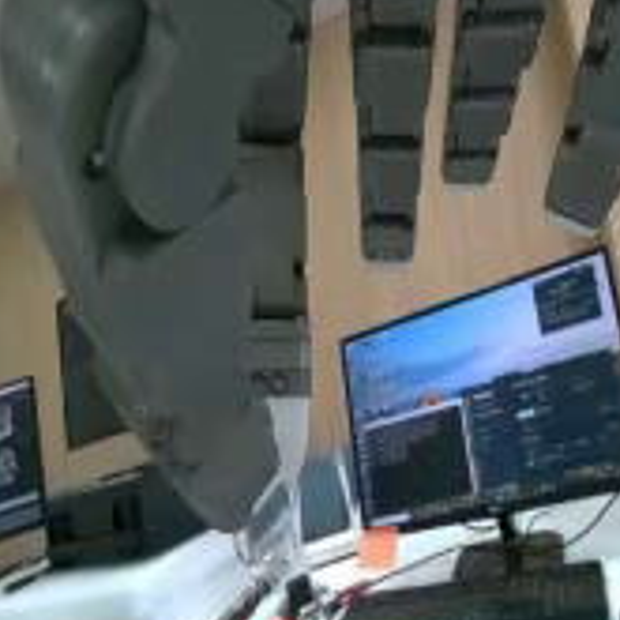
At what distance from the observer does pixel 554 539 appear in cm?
93.3

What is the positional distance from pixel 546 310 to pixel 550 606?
40.5 cm

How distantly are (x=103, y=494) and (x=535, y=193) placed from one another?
2.22m

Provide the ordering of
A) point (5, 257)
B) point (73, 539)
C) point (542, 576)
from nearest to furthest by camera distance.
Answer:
point (542, 576), point (73, 539), point (5, 257)

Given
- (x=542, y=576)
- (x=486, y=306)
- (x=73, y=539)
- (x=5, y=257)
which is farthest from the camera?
(x=5, y=257)

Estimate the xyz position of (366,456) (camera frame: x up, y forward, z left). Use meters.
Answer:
(-0.230, 1.056, -0.118)

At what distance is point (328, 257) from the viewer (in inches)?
114.57

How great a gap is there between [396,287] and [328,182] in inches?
23.62

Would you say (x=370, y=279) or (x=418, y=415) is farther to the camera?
(x=370, y=279)

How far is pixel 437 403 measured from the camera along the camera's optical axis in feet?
3.28

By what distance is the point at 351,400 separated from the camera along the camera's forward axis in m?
1.09

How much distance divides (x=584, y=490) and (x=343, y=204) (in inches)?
85.63

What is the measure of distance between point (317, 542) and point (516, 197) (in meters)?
1.81

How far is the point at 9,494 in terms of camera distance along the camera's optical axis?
1521 mm

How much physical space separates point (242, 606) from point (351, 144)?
212.6 cm

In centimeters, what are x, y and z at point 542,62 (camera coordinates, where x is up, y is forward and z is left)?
(95.5, 256.0, -118.7)

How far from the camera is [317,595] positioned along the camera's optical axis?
41.10 inches

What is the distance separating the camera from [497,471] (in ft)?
3.03

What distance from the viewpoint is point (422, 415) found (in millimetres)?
1010

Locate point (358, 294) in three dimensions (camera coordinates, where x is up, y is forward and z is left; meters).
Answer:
(0.061, 2.835, -0.273)

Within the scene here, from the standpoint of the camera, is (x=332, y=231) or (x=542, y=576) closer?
(x=542, y=576)

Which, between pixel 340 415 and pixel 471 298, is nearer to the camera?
pixel 471 298

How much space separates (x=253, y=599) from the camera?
4.010 ft
